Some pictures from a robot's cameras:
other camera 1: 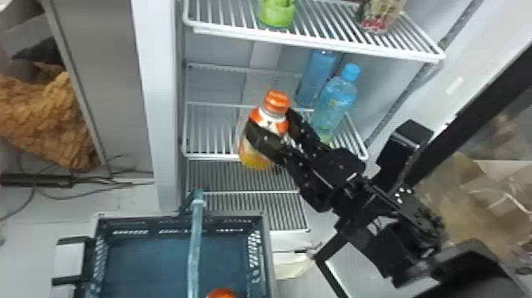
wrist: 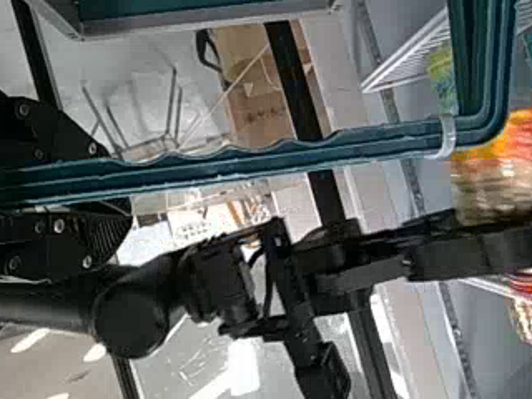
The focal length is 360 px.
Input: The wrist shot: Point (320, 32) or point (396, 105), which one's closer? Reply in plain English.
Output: Point (396, 105) is nearer.
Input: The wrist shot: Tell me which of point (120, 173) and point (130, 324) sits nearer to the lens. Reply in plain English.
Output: Going with point (120, 173).
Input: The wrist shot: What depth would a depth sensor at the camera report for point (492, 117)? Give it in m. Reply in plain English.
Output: Maybe 0.171 metres.
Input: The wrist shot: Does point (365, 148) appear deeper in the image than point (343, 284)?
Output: nope
